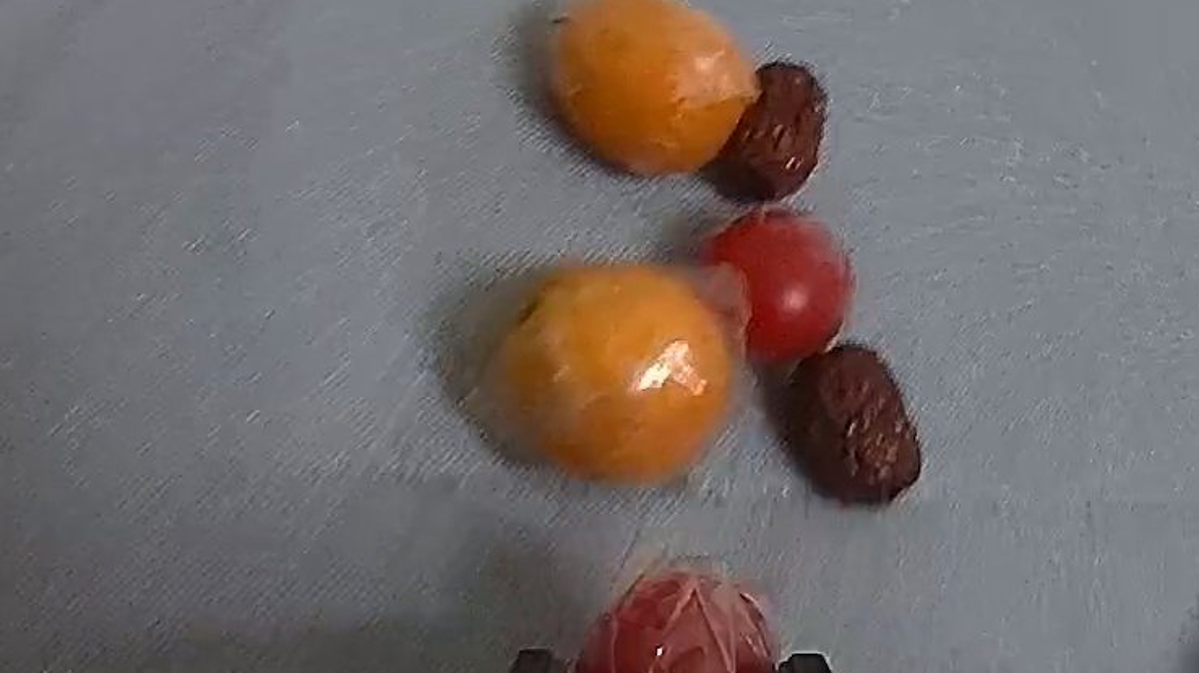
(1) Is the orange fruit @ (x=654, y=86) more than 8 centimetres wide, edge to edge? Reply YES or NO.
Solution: NO.
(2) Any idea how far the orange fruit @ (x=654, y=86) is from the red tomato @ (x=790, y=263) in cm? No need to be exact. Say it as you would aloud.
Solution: Four centimetres.
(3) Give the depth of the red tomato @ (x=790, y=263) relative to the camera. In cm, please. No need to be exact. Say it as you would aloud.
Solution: Twenty-two centimetres.
